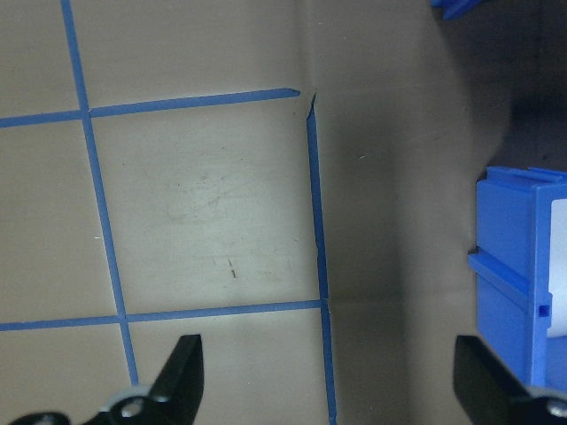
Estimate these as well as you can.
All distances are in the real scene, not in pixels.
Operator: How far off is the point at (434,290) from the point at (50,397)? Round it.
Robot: ~19 inches.
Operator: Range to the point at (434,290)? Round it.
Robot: ~19 inches.
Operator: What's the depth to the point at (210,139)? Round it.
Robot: ~17 inches.
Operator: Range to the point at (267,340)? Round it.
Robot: ~19 inches.
